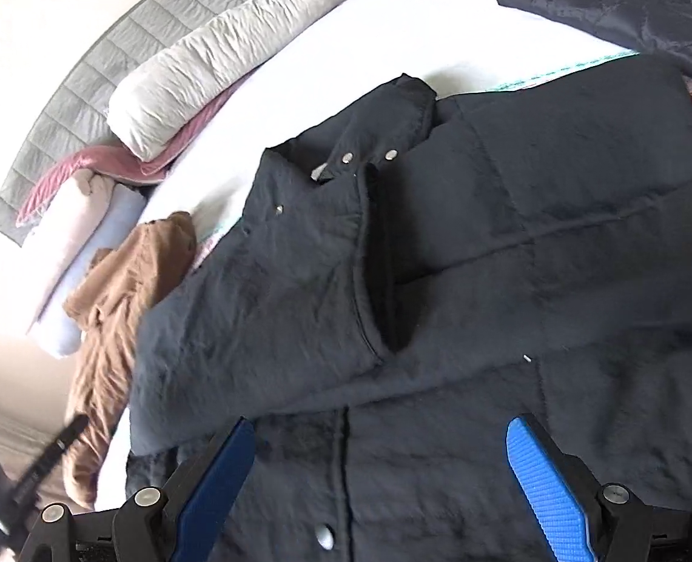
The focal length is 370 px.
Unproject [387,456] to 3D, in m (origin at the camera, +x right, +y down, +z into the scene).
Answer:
(0.021, 0.092, 0.179)

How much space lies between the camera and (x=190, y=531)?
0.060 meters

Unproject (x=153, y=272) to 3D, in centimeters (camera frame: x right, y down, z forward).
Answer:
(-27.9, -1.7, 48.9)

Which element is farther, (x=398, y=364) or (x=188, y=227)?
(x=188, y=227)

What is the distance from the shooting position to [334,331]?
0.197 m

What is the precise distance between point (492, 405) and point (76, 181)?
1.151m

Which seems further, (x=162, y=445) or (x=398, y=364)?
(x=162, y=445)

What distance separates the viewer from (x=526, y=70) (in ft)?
0.991

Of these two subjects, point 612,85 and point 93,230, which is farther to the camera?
point 93,230

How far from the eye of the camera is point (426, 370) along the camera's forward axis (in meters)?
0.180

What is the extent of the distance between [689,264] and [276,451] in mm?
261

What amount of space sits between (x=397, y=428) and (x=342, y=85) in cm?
53.6

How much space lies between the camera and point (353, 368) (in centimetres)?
18.4

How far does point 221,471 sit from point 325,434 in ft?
0.459

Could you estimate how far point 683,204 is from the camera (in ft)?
0.394

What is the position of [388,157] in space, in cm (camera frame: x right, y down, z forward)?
(3.3, -10.1, 29.0)

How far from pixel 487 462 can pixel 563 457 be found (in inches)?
3.30

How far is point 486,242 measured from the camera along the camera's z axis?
0.189 metres

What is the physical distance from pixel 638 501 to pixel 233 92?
1.340 m

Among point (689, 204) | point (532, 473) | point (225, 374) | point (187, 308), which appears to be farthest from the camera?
point (187, 308)

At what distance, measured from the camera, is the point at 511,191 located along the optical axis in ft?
0.625

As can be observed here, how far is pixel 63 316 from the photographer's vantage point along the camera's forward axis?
935 millimetres

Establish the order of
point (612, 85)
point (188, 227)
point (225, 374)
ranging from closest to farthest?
point (612, 85), point (225, 374), point (188, 227)
